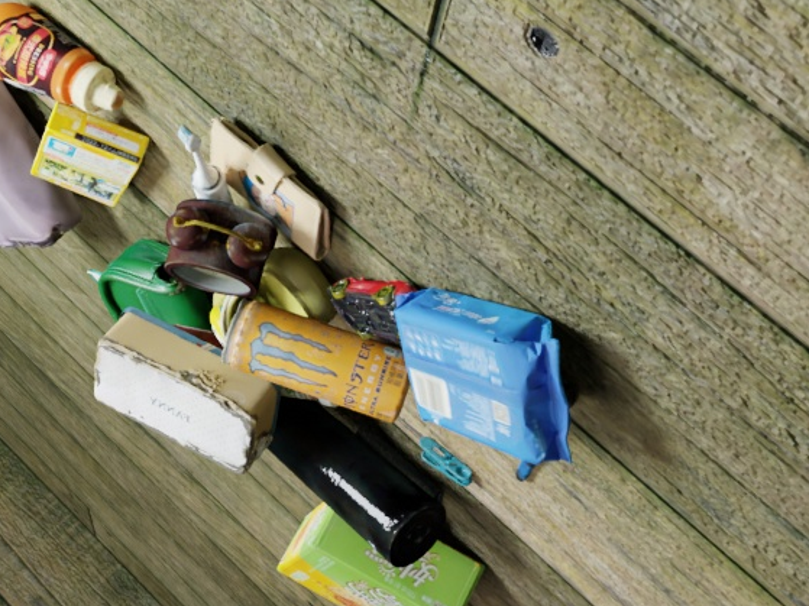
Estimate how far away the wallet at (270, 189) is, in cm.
100.5
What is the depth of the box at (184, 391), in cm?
119.3
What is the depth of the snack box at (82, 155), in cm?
120.5
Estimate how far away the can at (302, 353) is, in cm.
104.2
